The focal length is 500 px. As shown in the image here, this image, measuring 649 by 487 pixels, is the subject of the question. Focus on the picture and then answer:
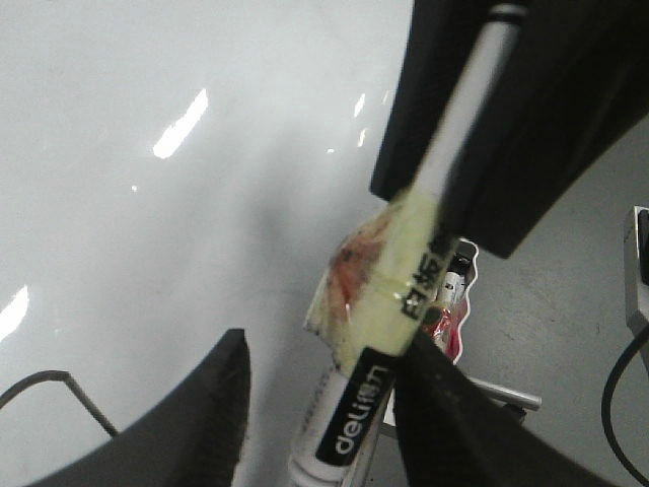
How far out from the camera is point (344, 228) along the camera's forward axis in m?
0.25

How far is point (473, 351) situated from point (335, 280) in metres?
1.18

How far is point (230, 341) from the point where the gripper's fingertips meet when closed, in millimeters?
24

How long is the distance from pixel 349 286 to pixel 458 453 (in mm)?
35

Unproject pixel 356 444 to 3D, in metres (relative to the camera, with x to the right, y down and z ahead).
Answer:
(0.006, 0.043, 0.098)

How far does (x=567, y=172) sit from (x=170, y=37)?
20.7cm

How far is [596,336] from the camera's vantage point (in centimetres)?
124.8

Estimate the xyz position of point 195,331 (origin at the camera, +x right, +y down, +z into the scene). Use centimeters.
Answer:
(-5.1, 4.3, 19.8)

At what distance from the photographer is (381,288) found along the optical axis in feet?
0.30

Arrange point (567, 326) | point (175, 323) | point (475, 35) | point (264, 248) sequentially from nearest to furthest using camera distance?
point (475, 35), point (175, 323), point (264, 248), point (567, 326)

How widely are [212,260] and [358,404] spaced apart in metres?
0.13

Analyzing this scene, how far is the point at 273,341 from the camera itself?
0.21 m

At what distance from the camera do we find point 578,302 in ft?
4.26

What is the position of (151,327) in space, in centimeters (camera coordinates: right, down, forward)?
(-6.6, 4.0, 19.2)

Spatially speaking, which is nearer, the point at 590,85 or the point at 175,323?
the point at 590,85

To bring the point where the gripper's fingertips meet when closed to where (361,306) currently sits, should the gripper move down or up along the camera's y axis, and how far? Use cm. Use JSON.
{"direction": "up", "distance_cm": 1.7}

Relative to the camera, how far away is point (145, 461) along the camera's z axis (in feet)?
0.21

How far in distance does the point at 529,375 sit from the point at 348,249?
4.006 ft

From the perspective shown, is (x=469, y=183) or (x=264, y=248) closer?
(x=469, y=183)

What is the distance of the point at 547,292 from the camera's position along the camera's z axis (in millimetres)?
1311

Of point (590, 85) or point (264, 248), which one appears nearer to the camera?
point (590, 85)

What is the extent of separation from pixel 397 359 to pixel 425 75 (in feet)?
0.18

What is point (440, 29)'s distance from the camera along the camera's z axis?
0.09 metres

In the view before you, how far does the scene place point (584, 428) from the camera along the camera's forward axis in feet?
3.67

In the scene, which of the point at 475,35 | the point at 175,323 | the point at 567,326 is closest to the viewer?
the point at 475,35

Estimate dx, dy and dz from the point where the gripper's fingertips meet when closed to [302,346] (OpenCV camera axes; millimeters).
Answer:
(-9, 21, 105)

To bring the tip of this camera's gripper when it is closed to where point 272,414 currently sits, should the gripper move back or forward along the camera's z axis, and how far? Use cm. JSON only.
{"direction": "forward", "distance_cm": 8.9}
